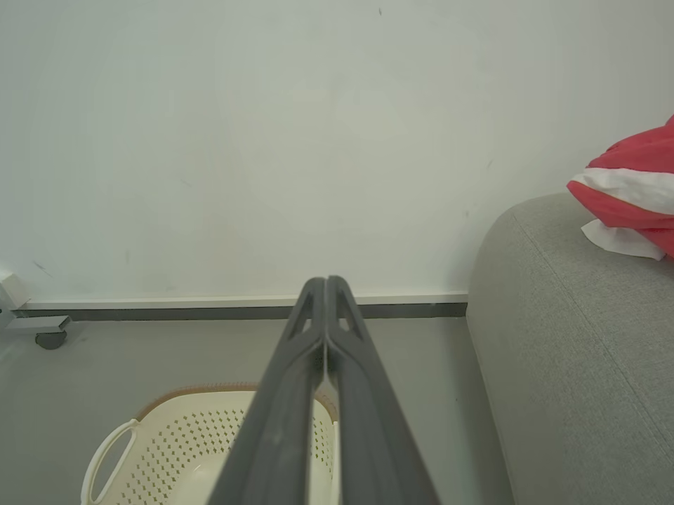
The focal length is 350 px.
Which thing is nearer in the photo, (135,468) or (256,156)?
(135,468)

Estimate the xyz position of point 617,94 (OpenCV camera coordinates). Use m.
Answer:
(0.436, -0.247, 0.532)

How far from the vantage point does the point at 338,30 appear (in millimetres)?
541

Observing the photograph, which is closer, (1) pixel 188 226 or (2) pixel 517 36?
(2) pixel 517 36

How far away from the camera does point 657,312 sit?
272mm

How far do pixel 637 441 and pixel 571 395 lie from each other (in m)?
0.064

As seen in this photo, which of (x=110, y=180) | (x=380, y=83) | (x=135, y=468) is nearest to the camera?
(x=135, y=468)

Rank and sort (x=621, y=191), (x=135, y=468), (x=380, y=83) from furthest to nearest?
(x=380, y=83), (x=135, y=468), (x=621, y=191)

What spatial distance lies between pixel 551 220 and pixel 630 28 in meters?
0.324

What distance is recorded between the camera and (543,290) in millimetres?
368

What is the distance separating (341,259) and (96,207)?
0.537 meters

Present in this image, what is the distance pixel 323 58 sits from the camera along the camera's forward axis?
0.562 m

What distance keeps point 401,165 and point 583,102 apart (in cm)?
29.5

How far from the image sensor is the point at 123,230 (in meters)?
0.757

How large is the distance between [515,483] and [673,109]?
2.008 feet

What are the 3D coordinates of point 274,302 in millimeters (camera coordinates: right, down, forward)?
(-147, 118, 805)

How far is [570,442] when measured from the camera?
0.857 ft

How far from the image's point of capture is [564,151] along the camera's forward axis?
0.583 metres

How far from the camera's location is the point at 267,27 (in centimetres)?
55.1

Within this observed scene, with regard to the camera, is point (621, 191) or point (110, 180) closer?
point (621, 191)

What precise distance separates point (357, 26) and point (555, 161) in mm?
395

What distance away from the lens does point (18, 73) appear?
62.0cm

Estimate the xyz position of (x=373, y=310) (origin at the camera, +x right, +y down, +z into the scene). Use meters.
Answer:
(0.086, 0.134, 0.791)
